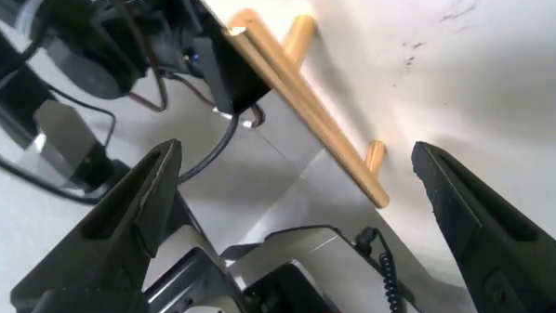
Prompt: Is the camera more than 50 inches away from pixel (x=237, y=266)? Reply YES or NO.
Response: NO

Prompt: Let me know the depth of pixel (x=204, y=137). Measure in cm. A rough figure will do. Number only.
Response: 77

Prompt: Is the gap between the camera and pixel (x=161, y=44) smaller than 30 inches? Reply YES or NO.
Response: YES

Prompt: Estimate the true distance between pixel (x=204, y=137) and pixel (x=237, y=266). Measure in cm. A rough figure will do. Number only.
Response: 32

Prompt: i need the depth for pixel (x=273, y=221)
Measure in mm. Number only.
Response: 975

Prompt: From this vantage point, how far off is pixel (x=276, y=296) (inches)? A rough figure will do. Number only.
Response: 23

